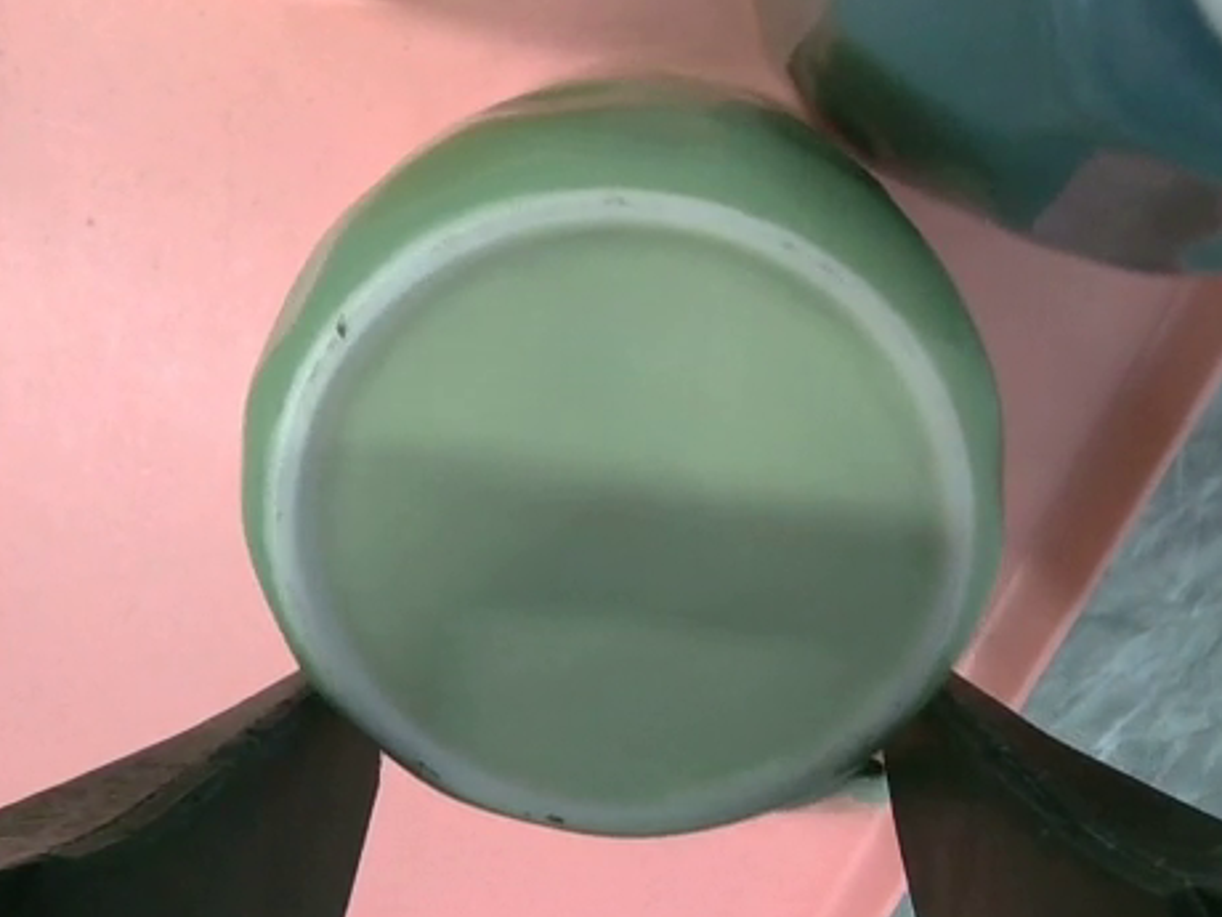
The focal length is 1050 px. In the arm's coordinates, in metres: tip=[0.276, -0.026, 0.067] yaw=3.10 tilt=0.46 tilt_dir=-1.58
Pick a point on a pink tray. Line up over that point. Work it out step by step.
Pink tray: at (110, 142)
Where the gripper would land: (627, 671)
Offset right in the image ~ -0.089 m
Offset up in the image ~ 0.068 m
Image right, in the arm's axes = (cos(yaw), sin(yaw)) = (cos(3.10), sin(3.10)) = (-0.999, 0.042)
Image up, in the arm's axes = (-sin(yaw), cos(yaw)) = (-0.042, -0.999)
Move = offset right * image right + offset up * image up = -0.089 * (-0.999, 0.042) + 0.068 * (-0.042, -0.999) = (0.086, -0.072) m
Goal = tip + move = (0.276, -0.026) + (0.086, -0.072) = (0.362, -0.098) m
Length of the move = sqrt(0.086**2 + (-0.072)**2) = 0.112 m
Lined up before moving (within 0.02 m)? 0.112 >= 0.02, so no
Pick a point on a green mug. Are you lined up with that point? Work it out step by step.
Green mug: at (625, 421)
Where the gripper would land: (627, 671)
Offset right in the image ~ 0.002 m
Offset up in the image ~ 0.047 m
Image right, in the arm's axes = (cos(yaw), sin(yaw)) = (cos(3.10), sin(3.10)) = (-0.999, 0.042)
Image up, in the arm's axes = (-sin(yaw), cos(yaw)) = (-0.042, -0.999)
Move = offset right * image right + offset up * image up = 0.002 * (-0.999, 0.042) + 0.047 * (-0.042, -0.999) = (-0.004, -0.047) m
Goal = tip + move = (0.276, -0.026) + (-0.004, -0.047) = (0.272, -0.073) m
Length of the move = sqrt((-0.004)**2 + (-0.047)**2) = 0.047 m
Lined up (within 0.02 m)? 0.047 >= 0.02, so no
